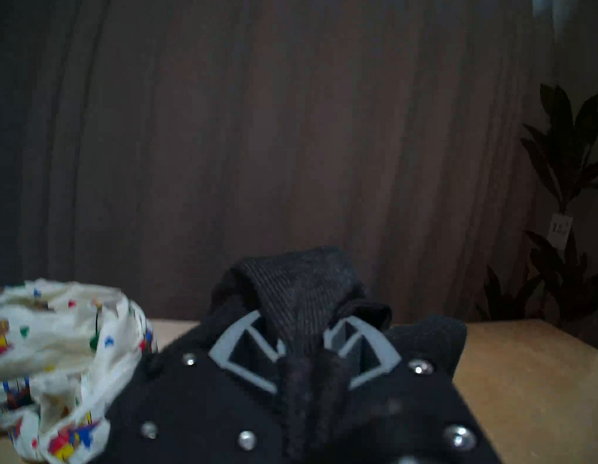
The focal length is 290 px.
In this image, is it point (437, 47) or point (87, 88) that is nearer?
point (87, 88)

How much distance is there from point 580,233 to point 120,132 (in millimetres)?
1810

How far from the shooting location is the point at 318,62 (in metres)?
0.890

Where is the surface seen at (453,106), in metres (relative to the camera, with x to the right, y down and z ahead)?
(0.583, -0.473, 1.003)

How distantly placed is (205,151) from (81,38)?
49.5cm

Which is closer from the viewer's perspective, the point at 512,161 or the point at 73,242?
the point at 73,242

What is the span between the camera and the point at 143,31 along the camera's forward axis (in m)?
0.746

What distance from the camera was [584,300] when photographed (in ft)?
2.738

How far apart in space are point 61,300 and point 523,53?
1716 mm

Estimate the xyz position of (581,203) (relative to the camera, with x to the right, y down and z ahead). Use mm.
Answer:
(1252, -121, 1050)

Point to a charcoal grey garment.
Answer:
(300, 284)

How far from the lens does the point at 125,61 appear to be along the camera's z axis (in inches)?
29.52

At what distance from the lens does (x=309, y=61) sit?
0.886 meters

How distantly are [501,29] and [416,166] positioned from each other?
2.458 feet

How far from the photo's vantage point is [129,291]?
0.894 m

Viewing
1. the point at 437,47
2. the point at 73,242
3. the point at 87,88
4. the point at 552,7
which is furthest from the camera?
the point at 552,7

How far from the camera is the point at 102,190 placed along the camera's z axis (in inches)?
31.63

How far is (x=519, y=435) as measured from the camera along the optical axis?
28.9 cm
